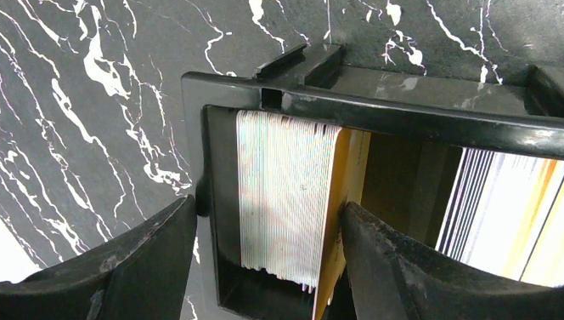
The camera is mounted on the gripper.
Which of the point at (277,94) or the point at (377,60) is the shorter distance from the camera?
A: the point at (377,60) B: the point at (277,94)
B
Quick one: depth of the point at (142,279)?
A: 4 cm B: 9 cm
B
I want to know how far the point at (454,267) is from the camera.
A: 8 cm B: 6 cm
A
From the camera, how far is the point at (203,218)?
A: 26 cm B: 47 cm C: 15 cm
C
From the camera's point of view, is the point at (200,6) or the point at (362,143) farther away?
A: the point at (200,6) B: the point at (362,143)
A
If I drew a straight line from the point at (200,6) to the point at (203,218), how long would it be?
A: 12 cm B: 19 cm
A
